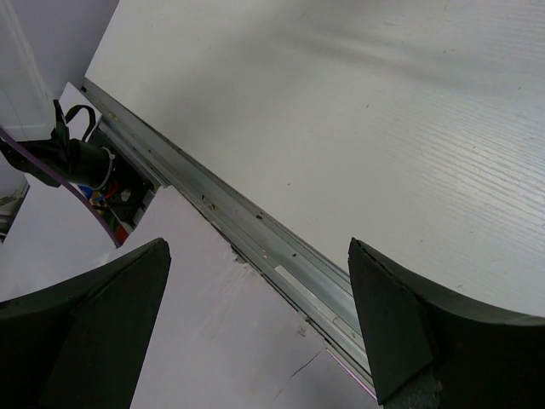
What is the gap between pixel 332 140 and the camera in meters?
0.311

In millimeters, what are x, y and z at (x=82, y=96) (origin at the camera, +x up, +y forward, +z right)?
(215, 630, -364)

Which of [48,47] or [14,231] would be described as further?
[14,231]

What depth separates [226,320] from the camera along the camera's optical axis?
1.099 feet

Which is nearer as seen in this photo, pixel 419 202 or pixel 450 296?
pixel 450 296

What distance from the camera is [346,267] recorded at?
0.282 m

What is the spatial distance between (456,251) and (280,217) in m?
0.155

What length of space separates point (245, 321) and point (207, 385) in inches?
3.18

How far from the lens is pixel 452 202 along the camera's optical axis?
0.803 ft

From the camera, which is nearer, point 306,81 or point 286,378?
point 286,378

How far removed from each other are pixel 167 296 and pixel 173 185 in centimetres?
14.0

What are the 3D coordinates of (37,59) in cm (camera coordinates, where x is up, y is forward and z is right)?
(28.4, 62.3, -44.6)

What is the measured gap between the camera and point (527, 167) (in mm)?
223

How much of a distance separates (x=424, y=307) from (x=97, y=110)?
0.643m

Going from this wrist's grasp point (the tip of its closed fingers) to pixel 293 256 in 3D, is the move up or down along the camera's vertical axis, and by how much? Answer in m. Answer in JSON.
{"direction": "down", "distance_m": 0.027}

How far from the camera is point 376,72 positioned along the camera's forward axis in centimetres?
29.8

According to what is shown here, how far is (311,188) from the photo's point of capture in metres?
0.315

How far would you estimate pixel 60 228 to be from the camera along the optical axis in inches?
22.82

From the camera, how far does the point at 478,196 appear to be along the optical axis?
9.30 inches

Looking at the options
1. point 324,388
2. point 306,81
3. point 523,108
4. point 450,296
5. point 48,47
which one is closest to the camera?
point 450,296

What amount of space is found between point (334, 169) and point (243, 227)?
117 millimetres

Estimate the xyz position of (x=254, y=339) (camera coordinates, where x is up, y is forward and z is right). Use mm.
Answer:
(-121, 311, -17)

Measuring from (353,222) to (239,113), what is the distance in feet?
0.631

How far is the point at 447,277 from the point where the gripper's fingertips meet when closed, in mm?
162

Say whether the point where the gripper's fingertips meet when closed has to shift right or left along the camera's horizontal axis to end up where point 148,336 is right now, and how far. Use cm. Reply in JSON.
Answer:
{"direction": "left", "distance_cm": 4.0}

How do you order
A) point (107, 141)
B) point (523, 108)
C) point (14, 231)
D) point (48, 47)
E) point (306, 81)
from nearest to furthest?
point (523, 108)
point (306, 81)
point (107, 141)
point (48, 47)
point (14, 231)

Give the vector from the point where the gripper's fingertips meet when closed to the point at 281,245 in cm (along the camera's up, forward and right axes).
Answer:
(-1.9, 17.6, 1.5)
